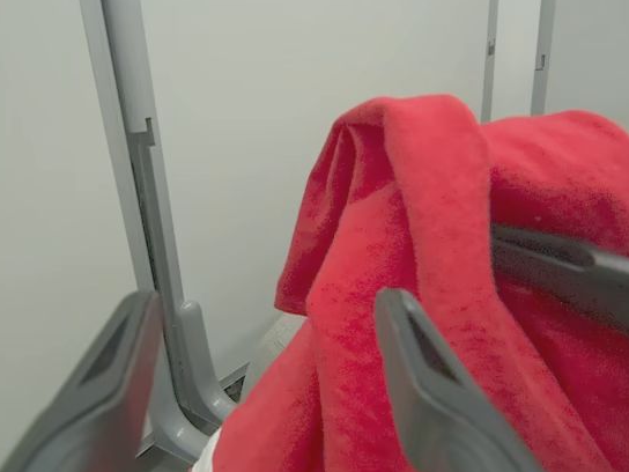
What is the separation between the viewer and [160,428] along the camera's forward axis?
75.8cm

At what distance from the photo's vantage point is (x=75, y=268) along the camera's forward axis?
2.084 feet

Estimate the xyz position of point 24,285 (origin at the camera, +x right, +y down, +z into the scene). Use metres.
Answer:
(-0.309, 0.052, 0.587)

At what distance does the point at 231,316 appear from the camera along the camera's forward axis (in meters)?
0.88

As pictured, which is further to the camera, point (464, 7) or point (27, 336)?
point (464, 7)

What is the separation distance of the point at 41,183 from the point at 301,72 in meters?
0.46

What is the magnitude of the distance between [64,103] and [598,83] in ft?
3.96

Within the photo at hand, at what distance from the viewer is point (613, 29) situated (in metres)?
1.29

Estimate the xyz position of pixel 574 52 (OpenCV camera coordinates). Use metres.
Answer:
(0.604, -0.426, 1.368)

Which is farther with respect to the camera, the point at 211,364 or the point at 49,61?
the point at 211,364

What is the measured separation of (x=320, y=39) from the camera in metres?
0.92

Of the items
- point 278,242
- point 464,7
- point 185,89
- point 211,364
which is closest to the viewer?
point 185,89

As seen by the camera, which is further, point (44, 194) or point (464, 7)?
point (464, 7)

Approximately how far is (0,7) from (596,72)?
1.26 meters

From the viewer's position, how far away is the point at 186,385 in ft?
2.69

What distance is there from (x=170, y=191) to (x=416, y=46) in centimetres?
67.1

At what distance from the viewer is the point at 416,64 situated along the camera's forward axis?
1.19 m

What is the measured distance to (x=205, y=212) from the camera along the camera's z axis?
0.79m

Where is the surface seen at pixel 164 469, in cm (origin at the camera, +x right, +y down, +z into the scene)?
(-22.2, 34.8, 81.6)

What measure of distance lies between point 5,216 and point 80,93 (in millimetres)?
155

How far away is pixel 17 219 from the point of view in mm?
570

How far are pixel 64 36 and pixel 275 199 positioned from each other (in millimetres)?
408

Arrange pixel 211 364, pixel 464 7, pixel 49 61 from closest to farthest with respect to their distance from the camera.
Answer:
pixel 49 61
pixel 211 364
pixel 464 7
